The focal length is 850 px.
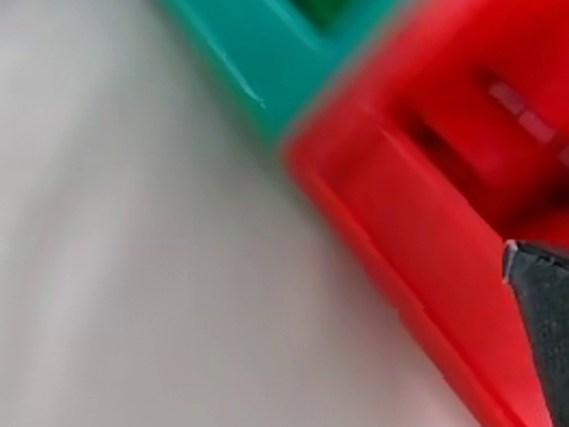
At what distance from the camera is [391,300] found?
216mm

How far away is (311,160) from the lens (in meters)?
0.219

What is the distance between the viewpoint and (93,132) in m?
0.249

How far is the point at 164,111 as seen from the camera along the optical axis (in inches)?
10.17

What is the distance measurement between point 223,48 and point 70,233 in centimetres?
6.9

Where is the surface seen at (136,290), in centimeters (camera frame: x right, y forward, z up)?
(-3.8, 21.4, -1.9)

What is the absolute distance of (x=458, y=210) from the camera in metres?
0.198

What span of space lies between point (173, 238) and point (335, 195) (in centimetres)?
4.4

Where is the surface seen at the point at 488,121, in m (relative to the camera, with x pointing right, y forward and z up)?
(0.048, 0.211, 0.022)

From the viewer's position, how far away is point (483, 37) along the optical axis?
0.679ft

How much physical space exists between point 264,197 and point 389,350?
0.056m

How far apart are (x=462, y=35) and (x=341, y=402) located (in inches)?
3.53

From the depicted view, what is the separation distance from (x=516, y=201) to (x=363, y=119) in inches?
1.59

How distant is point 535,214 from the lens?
21.0 centimetres

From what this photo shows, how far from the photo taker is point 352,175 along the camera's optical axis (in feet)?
0.699

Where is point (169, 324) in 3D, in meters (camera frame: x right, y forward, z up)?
(-0.029, 0.209, -0.027)

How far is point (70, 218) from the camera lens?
0.227 metres

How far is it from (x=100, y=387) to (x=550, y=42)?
13.6 cm
